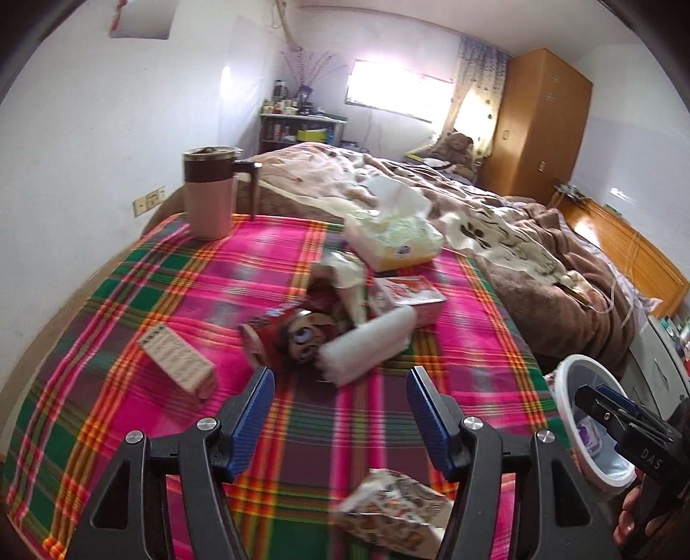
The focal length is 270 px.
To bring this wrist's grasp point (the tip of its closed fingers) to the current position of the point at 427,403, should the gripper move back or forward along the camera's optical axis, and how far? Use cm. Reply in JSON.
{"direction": "back", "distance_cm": 4.1}

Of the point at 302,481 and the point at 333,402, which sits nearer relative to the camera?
the point at 302,481

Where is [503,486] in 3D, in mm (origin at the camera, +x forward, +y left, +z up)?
(151, -135, -154)

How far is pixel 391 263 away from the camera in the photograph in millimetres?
362

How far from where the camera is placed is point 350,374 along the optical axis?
213mm

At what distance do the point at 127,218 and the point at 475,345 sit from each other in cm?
144.6

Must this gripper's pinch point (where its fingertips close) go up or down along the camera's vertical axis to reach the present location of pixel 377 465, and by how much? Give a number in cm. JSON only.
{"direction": "down", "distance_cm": 8.5}

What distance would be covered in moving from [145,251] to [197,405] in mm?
266

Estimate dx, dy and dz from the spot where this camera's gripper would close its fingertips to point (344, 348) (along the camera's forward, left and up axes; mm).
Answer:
(76, -2, -2)

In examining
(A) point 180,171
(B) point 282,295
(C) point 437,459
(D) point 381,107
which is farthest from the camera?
(D) point 381,107

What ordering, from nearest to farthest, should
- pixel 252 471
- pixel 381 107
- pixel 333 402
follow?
pixel 252 471 < pixel 333 402 < pixel 381 107

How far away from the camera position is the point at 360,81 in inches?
75.41

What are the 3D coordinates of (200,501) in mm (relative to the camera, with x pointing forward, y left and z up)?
(42, 33, -47)

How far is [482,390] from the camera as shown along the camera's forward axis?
234 millimetres

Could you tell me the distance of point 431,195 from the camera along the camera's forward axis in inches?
34.08

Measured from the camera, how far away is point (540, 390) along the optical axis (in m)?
0.241

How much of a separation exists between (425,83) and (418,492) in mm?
2917

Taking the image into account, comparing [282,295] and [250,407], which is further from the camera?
[282,295]

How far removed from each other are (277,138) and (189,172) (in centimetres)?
222.9

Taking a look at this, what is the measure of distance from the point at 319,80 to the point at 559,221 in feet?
7.958

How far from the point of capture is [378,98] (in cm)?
202.2

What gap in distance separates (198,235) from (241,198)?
0.261 meters

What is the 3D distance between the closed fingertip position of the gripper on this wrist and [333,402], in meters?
0.087

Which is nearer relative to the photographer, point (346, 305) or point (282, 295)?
point (346, 305)

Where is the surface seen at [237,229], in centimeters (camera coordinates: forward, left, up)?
(38.7, 16.5, 11.5)

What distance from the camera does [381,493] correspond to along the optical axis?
0.130 metres

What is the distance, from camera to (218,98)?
1228 millimetres
